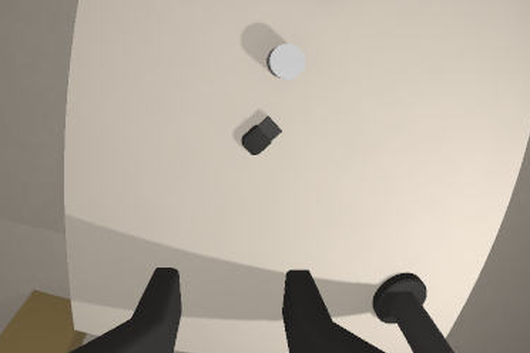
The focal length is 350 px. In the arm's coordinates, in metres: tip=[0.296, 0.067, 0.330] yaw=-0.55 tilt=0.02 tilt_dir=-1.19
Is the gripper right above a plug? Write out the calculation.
Plug: at (260, 135)
Spot straight below the gripper: (230, 132)
Error right in the picture ≈ 0.033 m
Error up in the picture ≈ -0.001 m
Picture right, in the arm's axes = (cos(yaw), sin(yaw)) = (cos(-0.55), sin(-0.55)) = (0.853, -0.523)
Picture up, in the arm's axes = (-sin(yaw), cos(yaw)) = (0.523, 0.853)
Move = error right * picture right + error up * picture up = 0.033 * (0.853, -0.523) + (-0.001) * (0.523, 0.853) = (0.028, -0.018) m
Goal = tip + move = (0.296, 0.067) + (0.028, -0.018) = (0.324, 0.049) m
Length of the move = sqrt(0.028^2 + (-0.018)^2) = 0.033 m
Lined up (within 0.02 m)? 0.033 >= 0.02, so no
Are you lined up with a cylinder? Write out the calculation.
Cylinder: at (285, 61)
Spot straight below the gripper: (230, 132)
Error right in the picture ≈ 0.056 m
Error up in the picture ≈ 0.085 m
Picture right, in the arm's axes = (cos(yaw), sin(yaw)) = (cos(-0.55), sin(-0.55)) = (0.853, -0.523)
Picture up, in the arm's axes = (-sin(yaw), cos(yaw)) = (0.523, 0.853)
Move = error right * picture right + error up * picture up = 0.056 * (0.853, -0.523) + 0.085 * (0.523, 0.853) = (0.092, 0.043) m
Goal = tip + move = (0.296, 0.067) + (0.092, 0.043) = (0.388, 0.110) m
Length of the move = sqrt(0.092^2 + 0.043^2) = 0.102 m
Lined up (within 0.02 m)? 0.102 >= 0.02, so no
